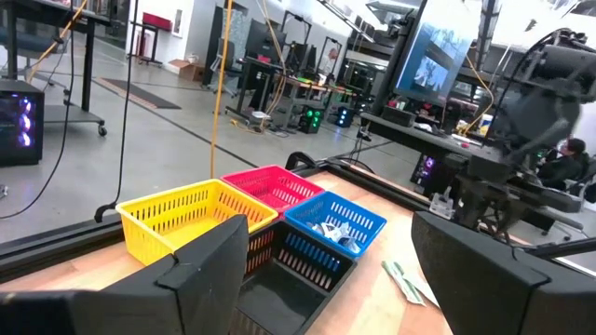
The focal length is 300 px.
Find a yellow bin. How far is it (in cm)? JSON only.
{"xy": [170, 217], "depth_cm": 36.3}
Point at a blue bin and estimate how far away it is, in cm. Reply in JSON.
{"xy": [328, 208], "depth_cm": 51.5}
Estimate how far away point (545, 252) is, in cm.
62.4
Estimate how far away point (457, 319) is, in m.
0.08
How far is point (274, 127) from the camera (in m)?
4.15
